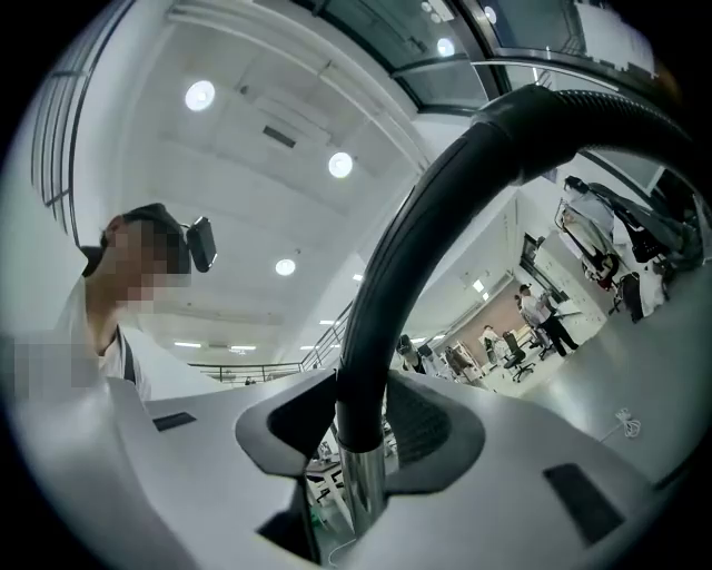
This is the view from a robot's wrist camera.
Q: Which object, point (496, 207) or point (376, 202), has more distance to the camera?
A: point (376, 202)
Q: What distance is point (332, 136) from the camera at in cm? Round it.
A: 291 centimetres
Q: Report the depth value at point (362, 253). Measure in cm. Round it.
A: 494 centimetres
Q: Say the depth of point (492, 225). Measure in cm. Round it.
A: 243 centimetres
